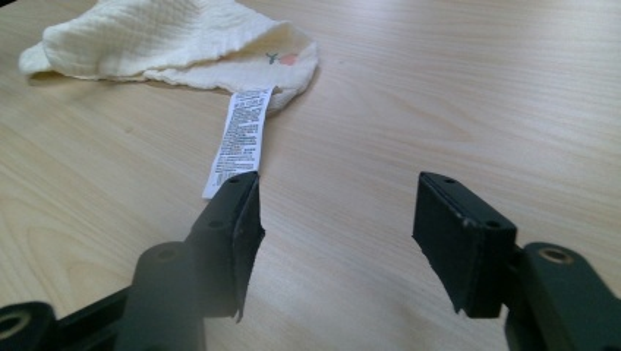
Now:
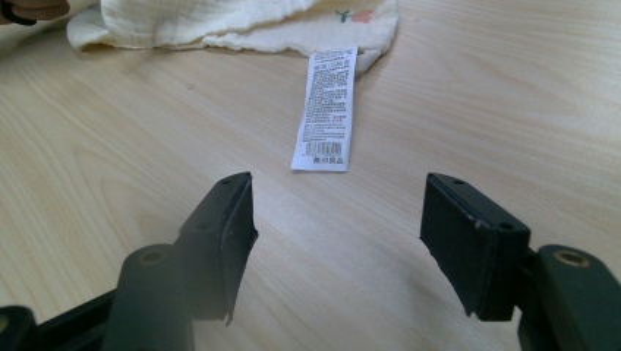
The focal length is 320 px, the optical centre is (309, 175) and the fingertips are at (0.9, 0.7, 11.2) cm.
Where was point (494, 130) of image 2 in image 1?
[403, 157]
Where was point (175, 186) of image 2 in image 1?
[108, 229]
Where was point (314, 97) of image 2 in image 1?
[230, 131]
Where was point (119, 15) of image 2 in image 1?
[61, 47]
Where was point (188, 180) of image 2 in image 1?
[122, 222]
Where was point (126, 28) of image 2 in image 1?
[68, 60]
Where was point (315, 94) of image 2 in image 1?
[231, 129]
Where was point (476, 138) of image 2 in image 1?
[388, 165]
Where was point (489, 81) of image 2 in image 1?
[399, 114]
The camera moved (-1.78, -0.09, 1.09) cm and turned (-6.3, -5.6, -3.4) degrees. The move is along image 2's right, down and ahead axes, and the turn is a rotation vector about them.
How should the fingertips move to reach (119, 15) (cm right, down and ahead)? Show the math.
Match in image 1: (61, 47)
Lens distortion: small
Without the rotation = (61, 47) rotated by (6.3, 5.6, 3.4) degrees = (105, 1)
Disparity in x = 105 - 119 = -14 px
Pixels from centre = 105 - 309 = -204 px
Depth = (focal length * move right - pixels from centre * move ahead) / disparity = (320 * (-1.78) - (-204) * 1.09) / (-14) = (-569.6 - (-222.36)) / (-14) = -347.24 / (-14) = 24.8 cm
Right of the camera: about -14.9 cm
Down from the camera: about -12.5 cm
From the fingertips = (right, down, depth) - fingertips = (-14.9, -12.5, 24.8) - (0.9, 0.7, 11.2) = (-15.8, -13.2, 13.6) cm
Would closing now pinch that exact spot? no
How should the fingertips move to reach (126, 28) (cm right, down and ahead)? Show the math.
Match in image 1: (68, 60)
Lens distortion: small
Without the rotation = (68, 60) rotated by (6.3, 5.6, 3.4) degrees = (112, 14)
Disparity in x = 112 - 126 = -14 px
Pixels from centre = 112 - 309 = -197 px
Depth = (focal length * move right - pixels from centre * move ahead) / disparity = (320 * (-1.78) - (-197) * 1.09) / (-14) = (-569.6 - (-214.73)) / (-14) = -354.87 / (-14) = 25.3 cm
Right of the camera: about -14.6 cm
Down from the camera: about -11.8 cm
From the fingertips = (right, down, depth) - fingertips = (-14.6, -11.8, 25.3) - (0.9, 0.7, 11.2) = (-15.5, -12.5, 14.1) cm
Would closing now pinch that exact spot? no
